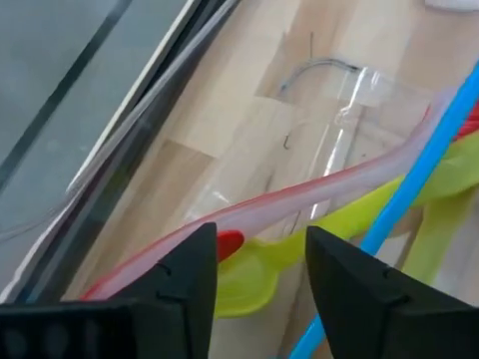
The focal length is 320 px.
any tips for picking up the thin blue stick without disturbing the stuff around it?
Close the jaws across its narrow width with light force and lift it slowly, since it lies over other items.
What lateral and vertical jog brings the TCP onto the line toward the spot @ (473, 165)? No need to be exact. Say it as you would aloud.
Right: ninety-three millimetres, up: fourteen millimetres
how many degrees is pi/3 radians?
Pi/3 radians is 60 degrees.
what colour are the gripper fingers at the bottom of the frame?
The gripper fingers are black.
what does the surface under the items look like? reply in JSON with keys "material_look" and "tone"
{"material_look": "wood", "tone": "light brown"}
